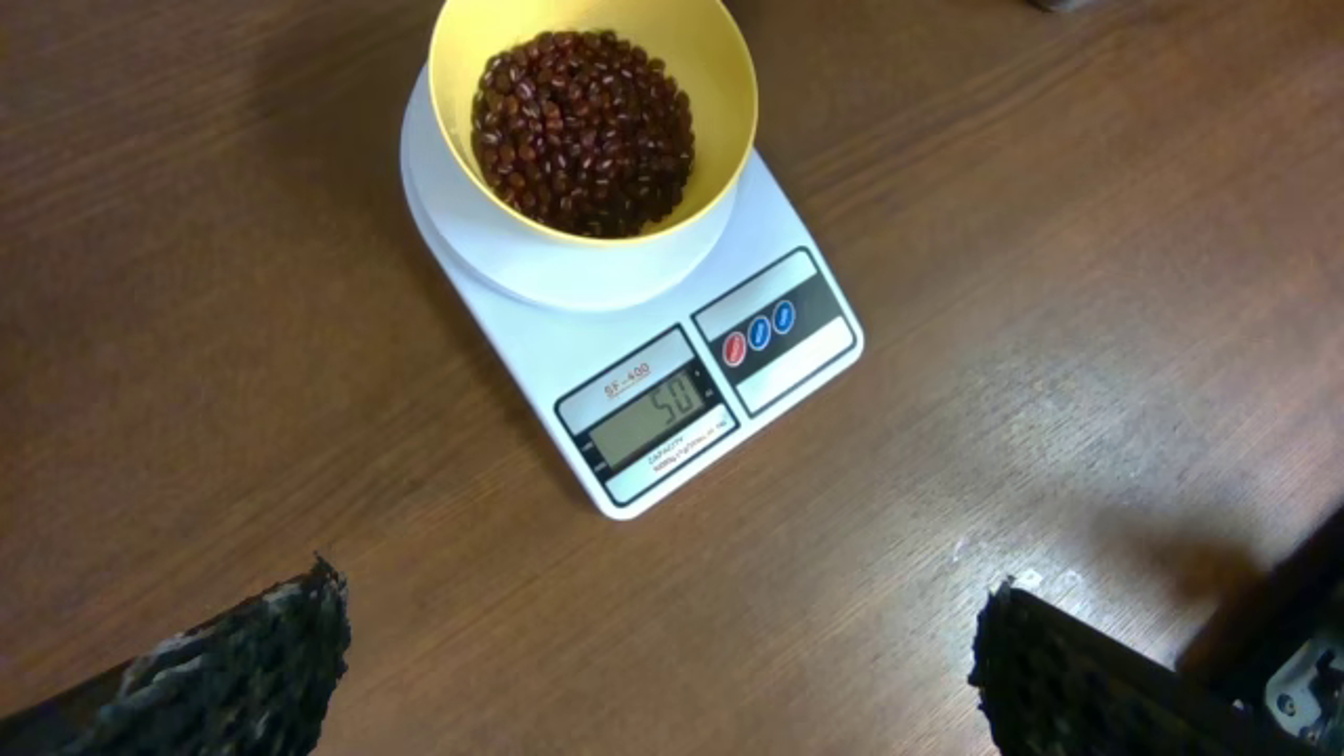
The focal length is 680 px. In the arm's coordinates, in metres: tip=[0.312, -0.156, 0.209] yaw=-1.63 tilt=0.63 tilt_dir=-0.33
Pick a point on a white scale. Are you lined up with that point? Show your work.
White scale: at (723, 400)
Going straight down, the gripper lands at: (577, 522)
Error right in the image: about 0.064 m
Error up in the image: about 0.056 m
Image right, in the arm's axes = (cos(yaw), sin(yaw)) = (cos(-1.63), sin(-1.63)) = (-0.059, -0.998)
Image up, in the arm's axes = (-sin(yaw), cos(yaw)) = (0.998, -0.059)
Move = error right * image right + error up * image up = 0.064 * (-0.059, -0.998) + 0.056 * (0.998, -0.059) = (0.052, -0.067) m
New position = tip + move = (0.312, -0.156) + (0.052, -0.067) = (0.364, -0.223) m
Distance to move = sqrt(0.052^2 + (-0.067)^2) = 0.085 m
Lined up (within 0.02 m)? 0.085 >= 0.02, so no
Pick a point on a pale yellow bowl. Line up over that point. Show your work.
Pale yellow bowl: at (721, 95)
Going straight down, the gripper lands at: (577, 522)
Error right in the image: about 0.049 m
Error up in the image: about 0.175 m
Image right, in the arm's axes = (cos(yaw), sin(yaw)) = (cos(-1.63), sin(-1.63)) = (-0.059, -0.998)
Image up, in the arm's axes = (-sin(yaw), cos(yaw)) = (0.998, -0.059)
Move = error right * image right + error up * image up = 0.049 * (-0.059, -0.998) + 0.175 * (0.998, -0.059) = (0.172, -0.059) m
New position = tip + move = (0.312, -0.156) + (0.172, -0.059) = (0.484, -0.215) m
Distance to move = sqrt(0.172^2 + (-0.059)^2) = 0.182 m
Already lined up (within 0.02 m)? 0.182 >= 0.02, so no
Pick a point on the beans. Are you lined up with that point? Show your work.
Beans: at (582, 129)
Going straight down, the gripper lands at: (577, 522)
Error right in the image: about -0.006 m
Error up in the image: about 0.160 m
Image right, in the arm's axes = (cos(yaw), sin(yaw)) = (cos(-1.63), sin(-1.63)) = (-0.059, -0.998)
Image up, in the arm's axes = (-sin(yaw), cos(yaw)) = (0.998, -0.059)
Move = error right * image right + error up * image up = -0.006 * (-0.059, -0.998) + 0.160 * (0.998, -0.059) = (0.160, -0.003) m
New position = tip + move = (0.312, -0.156) + (0.160, -0.003) = (0.472, -0.159) m
Distance to move = sqrt(0.160^2 + (-0.003)^2) = 0.160 m
Lined up (within 0.02 m)? 0.160 >= 0.02, so no
